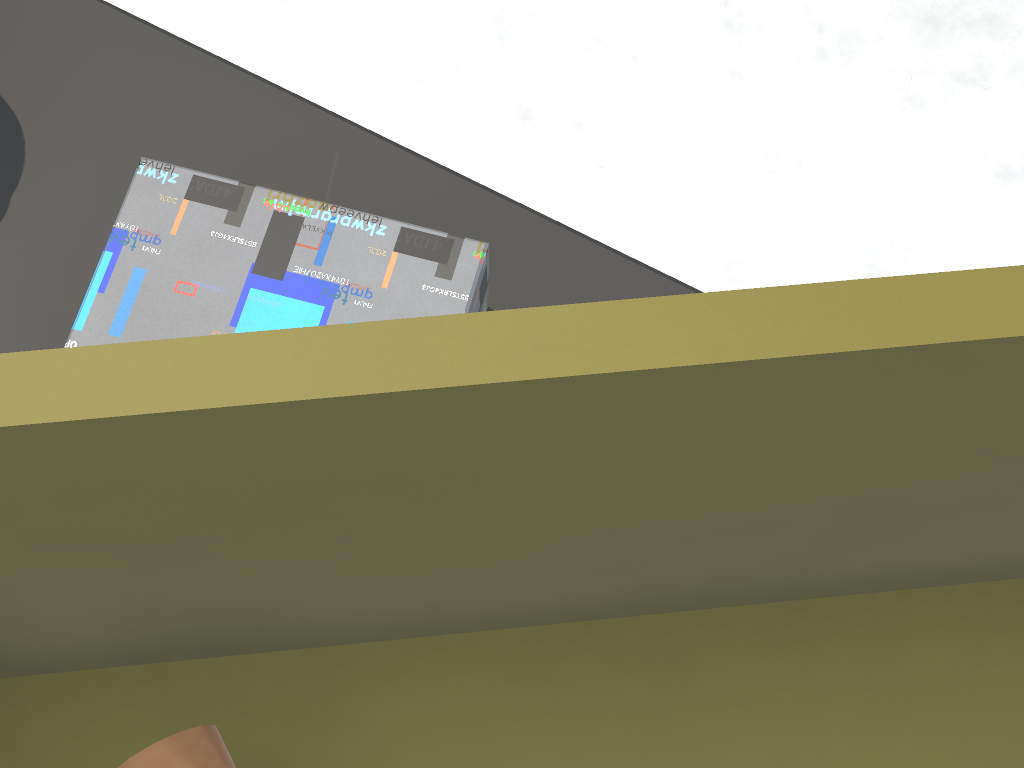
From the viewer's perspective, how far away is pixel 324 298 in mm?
326

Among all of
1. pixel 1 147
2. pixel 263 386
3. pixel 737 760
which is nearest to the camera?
pixel 263 386

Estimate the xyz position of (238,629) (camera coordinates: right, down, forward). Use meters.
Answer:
(-0.058, 0.052, 0.305)

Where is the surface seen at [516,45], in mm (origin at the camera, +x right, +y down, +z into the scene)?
(4, -322, 1362)

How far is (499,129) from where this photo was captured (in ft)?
4.36

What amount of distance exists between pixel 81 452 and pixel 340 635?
5.68 inches

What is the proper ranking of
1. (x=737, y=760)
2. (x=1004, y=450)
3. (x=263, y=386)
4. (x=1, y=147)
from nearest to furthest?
(x=263, y=386)
(x=1004, y=450)
(x=737, y=760)
(x=1, y=147)

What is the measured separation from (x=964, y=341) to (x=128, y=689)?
0.22 m

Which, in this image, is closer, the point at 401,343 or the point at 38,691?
the point at 401,343

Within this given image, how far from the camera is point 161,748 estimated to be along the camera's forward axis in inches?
11.40

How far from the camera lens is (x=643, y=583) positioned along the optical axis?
0.30m

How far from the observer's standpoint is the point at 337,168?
1.248ft

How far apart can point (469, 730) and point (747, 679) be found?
0.07 metres

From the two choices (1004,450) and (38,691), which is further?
(38,691)

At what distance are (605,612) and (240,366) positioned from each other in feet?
0.56

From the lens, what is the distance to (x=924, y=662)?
33.5cm

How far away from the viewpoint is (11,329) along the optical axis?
363 mm

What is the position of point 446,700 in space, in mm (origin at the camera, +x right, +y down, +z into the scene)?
(-15, 73, 330)

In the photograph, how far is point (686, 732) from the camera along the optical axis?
328 mm

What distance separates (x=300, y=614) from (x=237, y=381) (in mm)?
128

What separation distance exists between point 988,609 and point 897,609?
0.02m

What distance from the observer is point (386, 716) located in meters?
0.33

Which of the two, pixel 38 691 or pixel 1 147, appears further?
pixel 1 147
